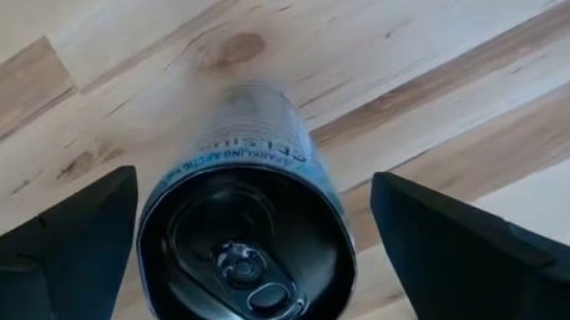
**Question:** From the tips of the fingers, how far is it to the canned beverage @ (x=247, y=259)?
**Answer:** Close to 20 millimetres.

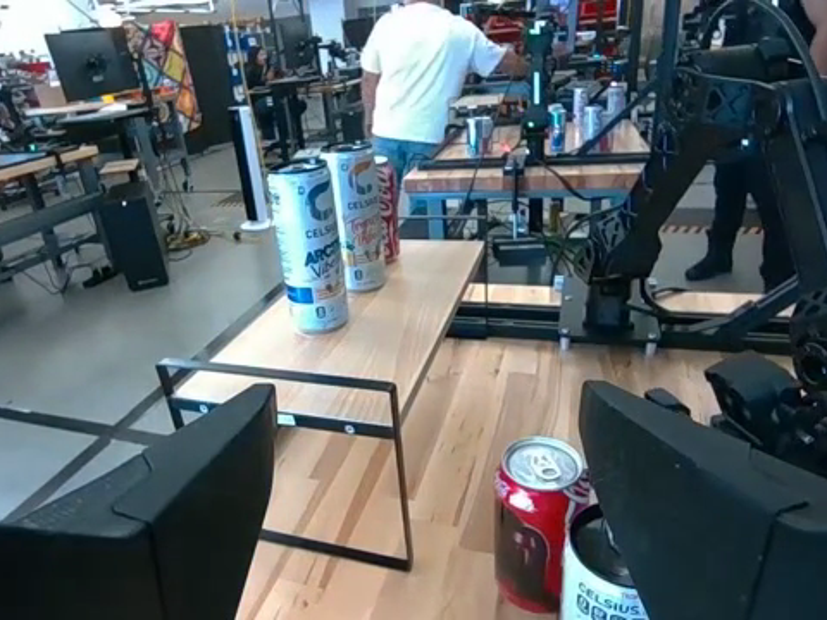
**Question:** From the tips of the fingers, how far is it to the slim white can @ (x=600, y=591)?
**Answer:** Close to 216 millimetres.

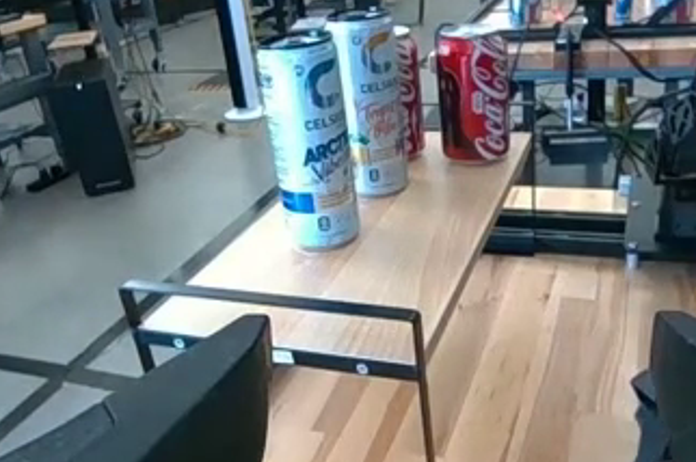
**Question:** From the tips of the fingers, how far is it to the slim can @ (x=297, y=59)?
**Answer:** Close to 397 millimetres.

